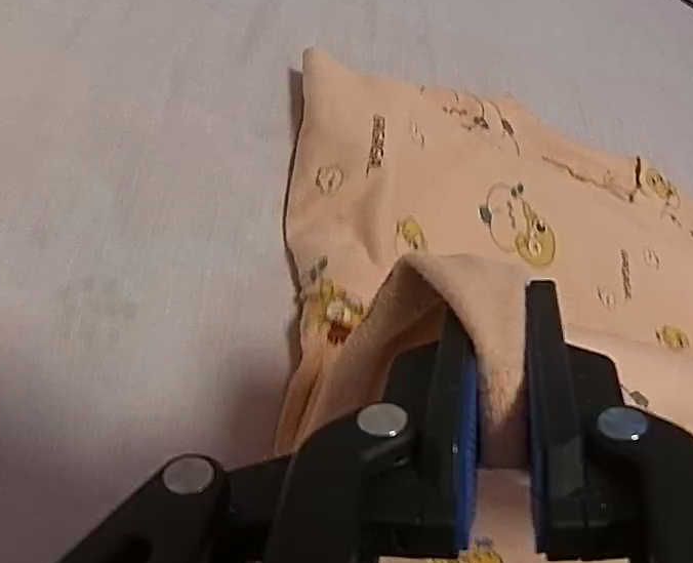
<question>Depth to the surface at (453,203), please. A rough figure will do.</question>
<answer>~12 in</answer>
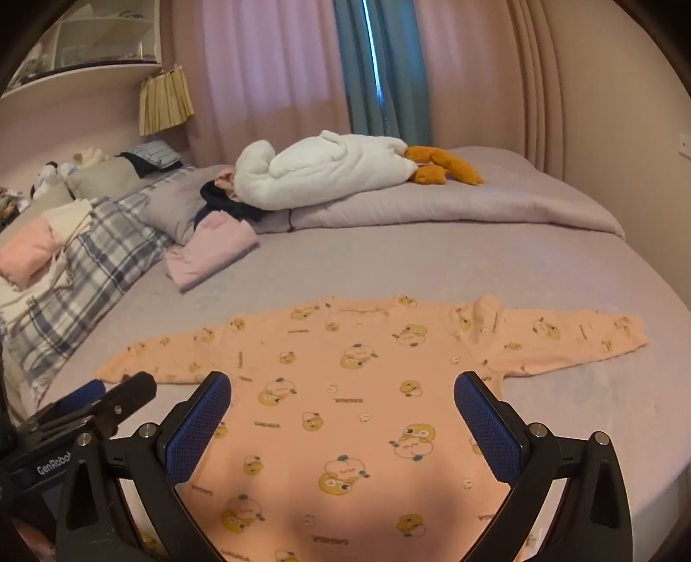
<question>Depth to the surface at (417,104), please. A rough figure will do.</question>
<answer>~43 in</answer>
